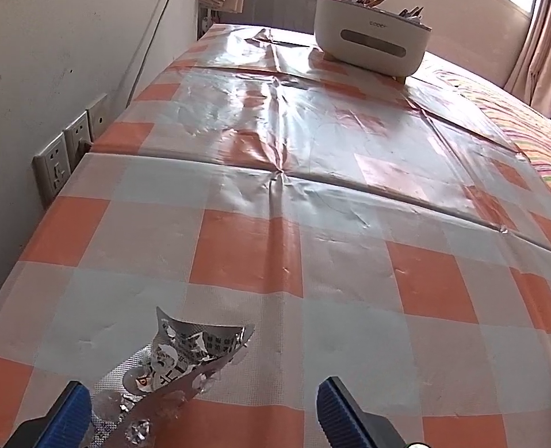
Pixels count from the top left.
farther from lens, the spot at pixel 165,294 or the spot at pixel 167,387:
spot at pixel 165,294
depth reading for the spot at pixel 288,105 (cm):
35
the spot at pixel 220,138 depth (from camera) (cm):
27
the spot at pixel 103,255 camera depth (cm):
16
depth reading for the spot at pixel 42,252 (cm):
15
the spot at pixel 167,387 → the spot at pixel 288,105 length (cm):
31
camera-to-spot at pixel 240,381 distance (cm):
13
